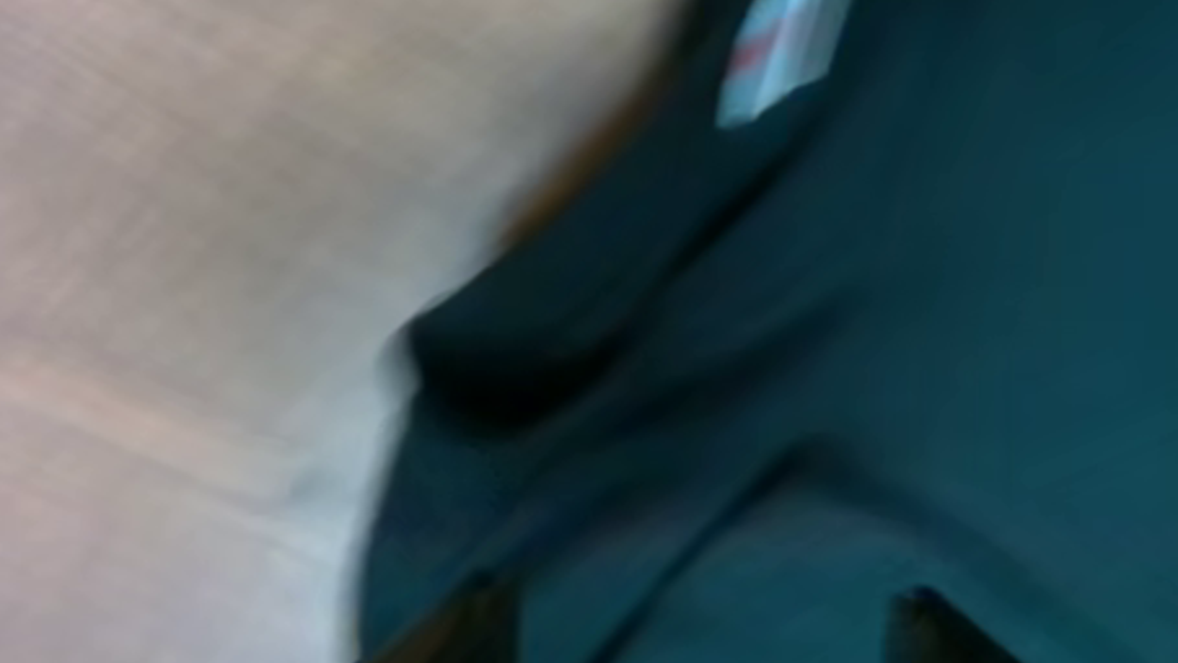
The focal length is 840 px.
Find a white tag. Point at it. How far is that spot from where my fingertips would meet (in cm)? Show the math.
Where the fingertips would meet: at (700, 618), depth: about 9.5 cm
White tag: at (798, 22), depth: about 16.3 cm
Ahead = object depth - fingertip depth = 16.3 - 9.5 = 6.8 cm
Right of the fingertips: about 1.8 cm
Down from the fingertips: about -9.2 cm
Total distance = sqrt(ahead^2 + right^2 + down^2) = sqrt(6.8^2 + 1.8^2 + (-9.2)^2) = 11.6 cm
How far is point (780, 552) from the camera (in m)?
0.21
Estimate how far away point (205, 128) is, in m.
0.18
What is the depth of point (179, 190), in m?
0.19
